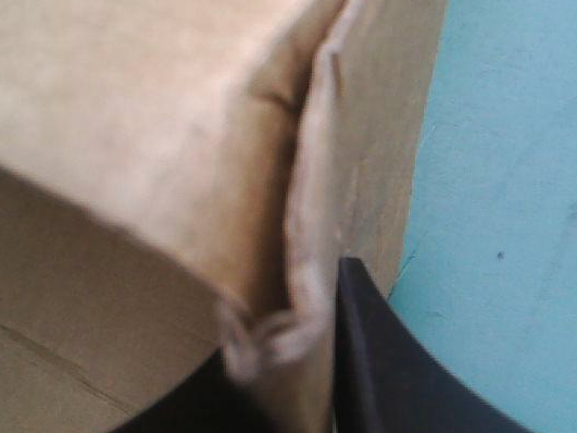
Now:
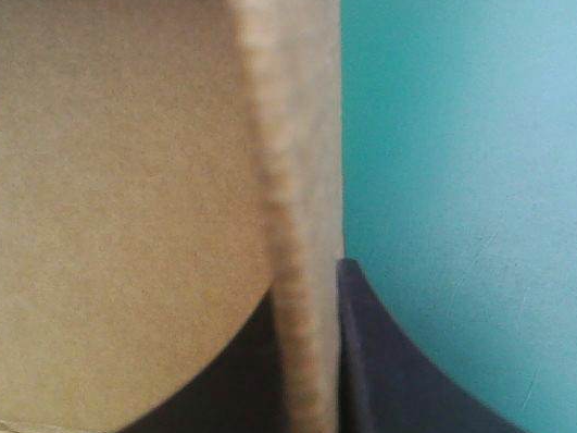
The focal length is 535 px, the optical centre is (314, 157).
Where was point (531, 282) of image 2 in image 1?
[441, 119]
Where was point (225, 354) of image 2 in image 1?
on the gripper
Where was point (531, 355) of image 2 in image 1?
[421, 216]
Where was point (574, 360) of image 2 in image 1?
[482, 229]
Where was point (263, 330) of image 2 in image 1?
on the gripper
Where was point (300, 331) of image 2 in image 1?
moved
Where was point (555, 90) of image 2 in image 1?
out of view
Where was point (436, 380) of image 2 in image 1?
on the gripper
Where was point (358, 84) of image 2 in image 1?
out of view
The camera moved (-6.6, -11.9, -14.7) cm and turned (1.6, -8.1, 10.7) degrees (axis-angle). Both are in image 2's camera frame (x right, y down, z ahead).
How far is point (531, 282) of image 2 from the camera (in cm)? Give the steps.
Match in image 1: (441, 119)
Lens distortion: small
Corrected for the turn = (441, 119) rotated by (-1.6, 8.1, -10.7) degrees = (515, 101)
Parallax in y = 101 − 282 = -181 px
Pixels from centre = 101 − 157 = -56 px
Depth = (focal length × move down − pixels from centre × move ahead) ÷ parallax = (535 × (-11.9) − (-56) × (-14.7)) ÷ (-181) = (-6366.5 − 823.2) ÷ (-181) = -7189.7 ÷ (-181) = 39.7 cm
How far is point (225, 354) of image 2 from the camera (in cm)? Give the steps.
Match in image 1: it moves with the camera, so can't triangulate
Depth ≈ 8.1 cm
